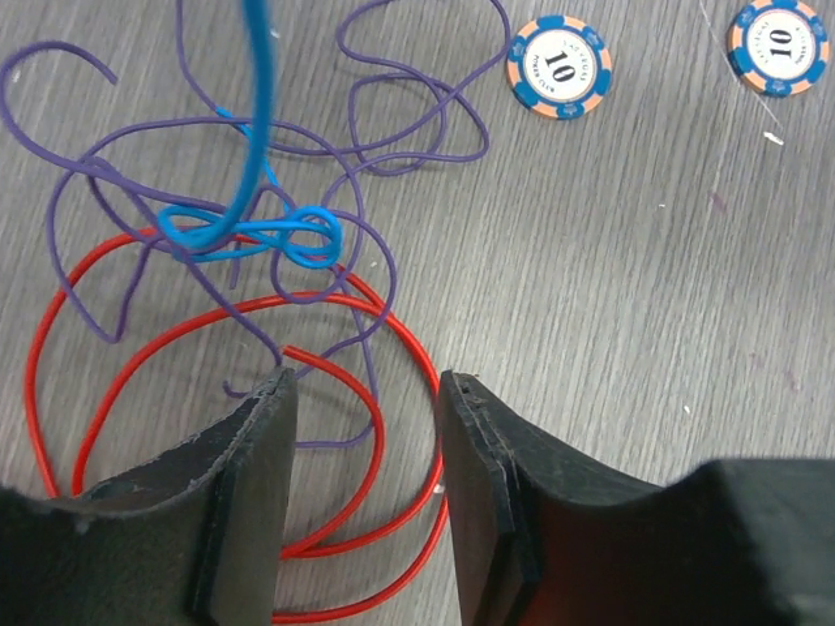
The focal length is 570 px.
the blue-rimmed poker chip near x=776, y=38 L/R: Right
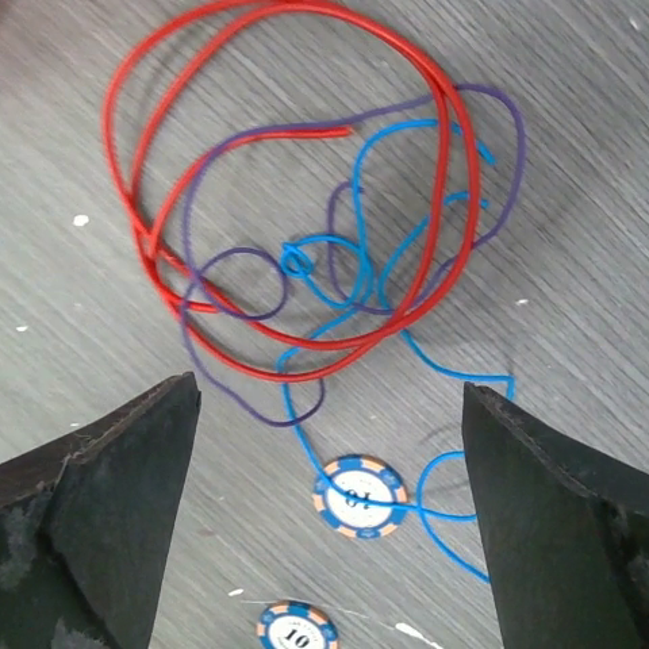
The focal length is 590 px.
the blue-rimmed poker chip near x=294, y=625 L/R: Left
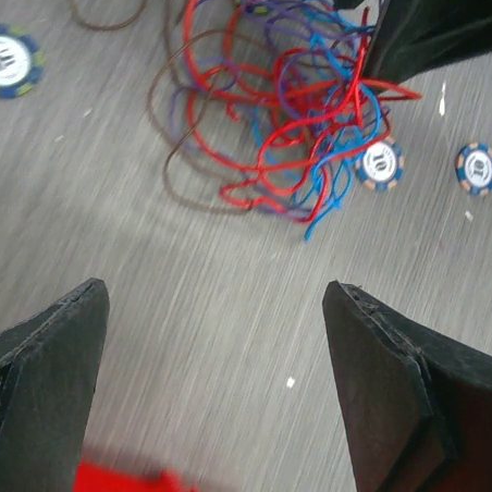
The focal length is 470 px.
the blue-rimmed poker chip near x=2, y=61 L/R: Left
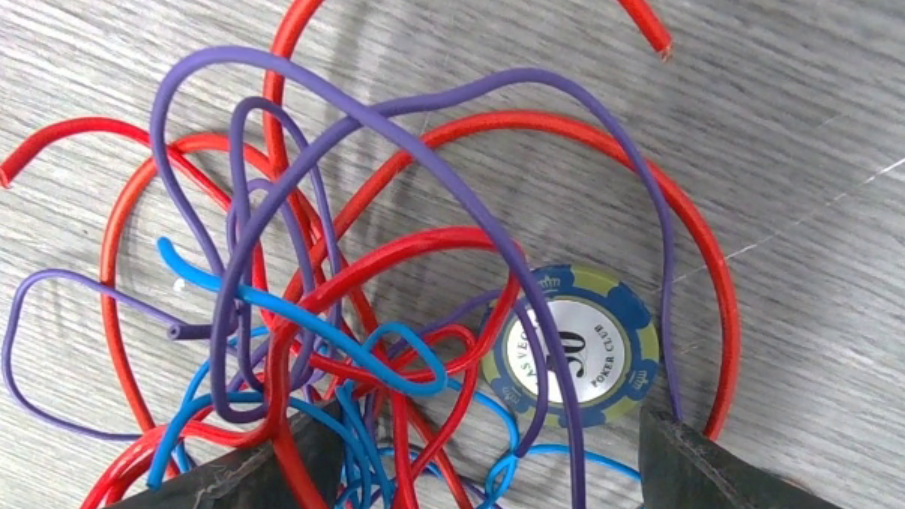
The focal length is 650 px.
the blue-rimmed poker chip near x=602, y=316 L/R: Right
